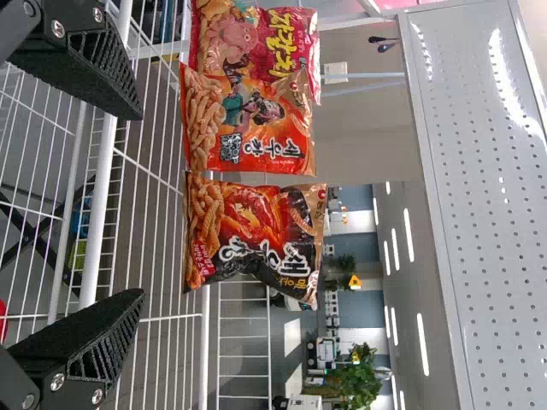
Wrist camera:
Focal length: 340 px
Point (492, 142) has a depth from the camera of 499 millimetres.
In this photo, of point (378, 111) and point (318, 102), the more distant one is point (378, 111).
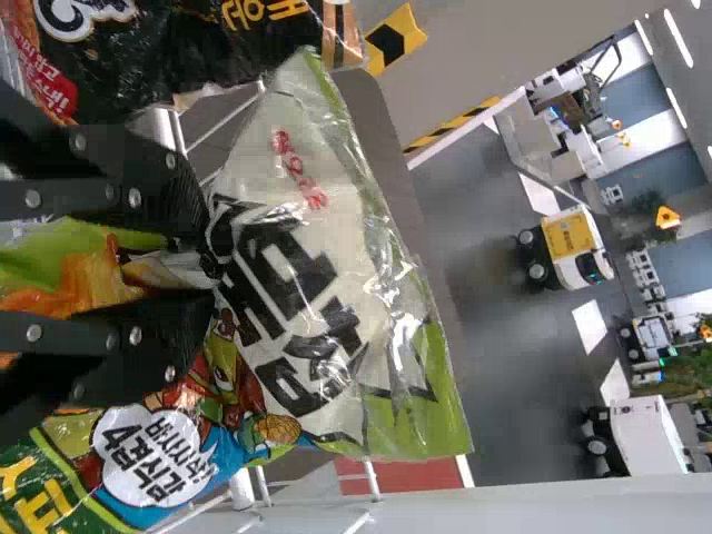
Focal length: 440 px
Point (573, 510) has a depth from the camera of 143 millimetres.
In this photo, of point (507, 43) and point (196, 268), the more distant one is point (507, 43).
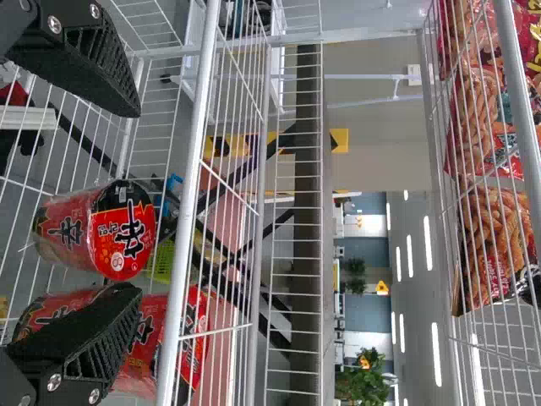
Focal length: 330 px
Point (379, 150) has a depth from the camera of 1687 millimetres.
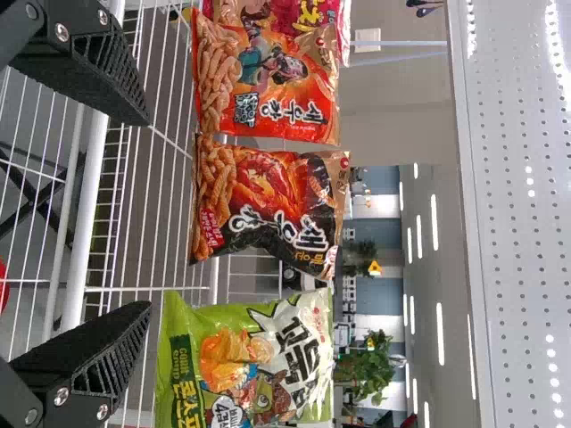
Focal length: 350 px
Point (360, 86) has a depth from the camera of 1622 millimetres.
